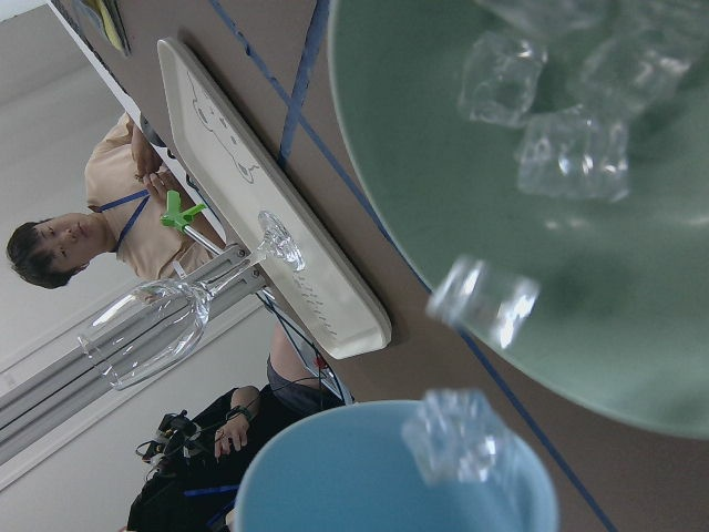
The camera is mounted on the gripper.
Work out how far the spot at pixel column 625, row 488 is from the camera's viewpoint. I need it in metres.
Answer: 0.270 m
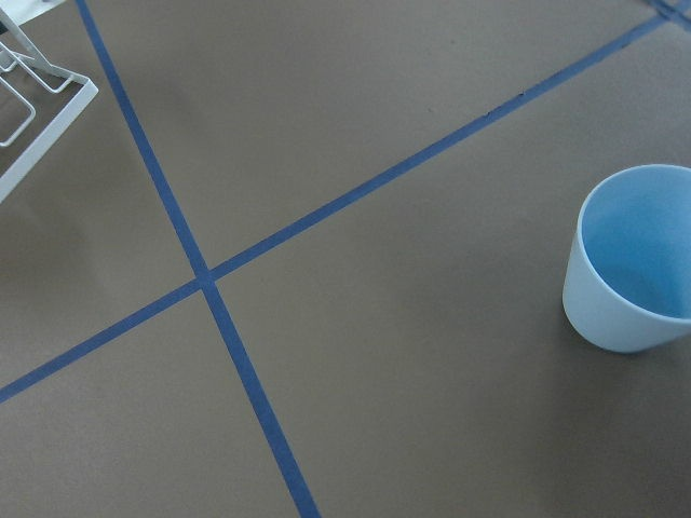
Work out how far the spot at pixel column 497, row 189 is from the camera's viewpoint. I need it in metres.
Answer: 0.333 m
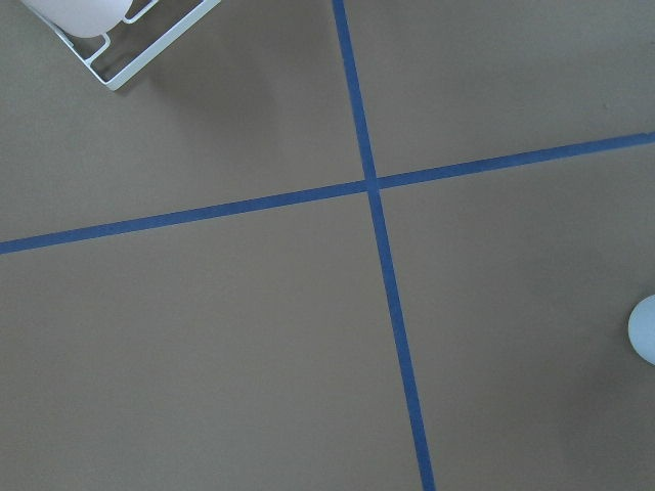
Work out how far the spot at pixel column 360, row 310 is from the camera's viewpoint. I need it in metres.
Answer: 0.381 m
